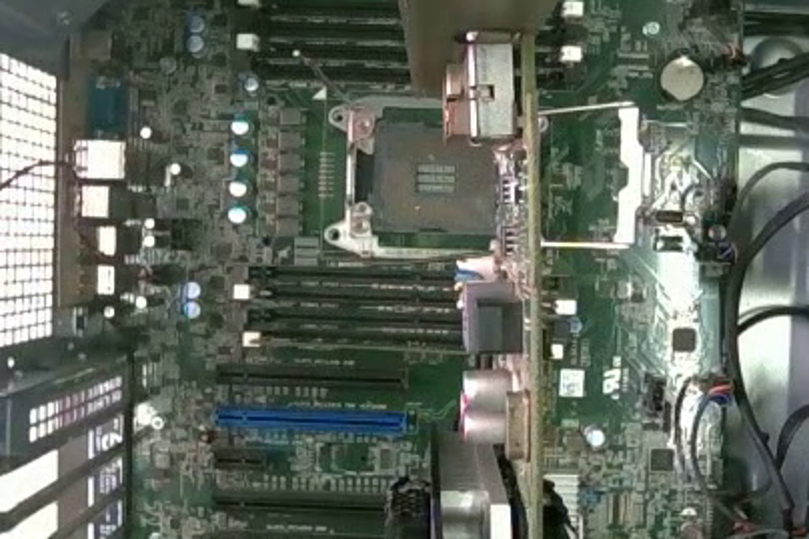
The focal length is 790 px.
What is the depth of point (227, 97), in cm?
37.2
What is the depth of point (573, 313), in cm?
37.0
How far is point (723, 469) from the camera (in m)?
0.380
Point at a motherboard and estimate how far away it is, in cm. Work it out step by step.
Position in the image: (307, 245)
Edge pixels: (96, 299), (715, 289)
Apparent size = sqrt((715 - 96)**2 + (299 - 289)**2) = 619 px
True size ~ 29.0 cm
Depth = focal length * true size / apparent size = 790 * 29.0 / 619 = 37.0 cm
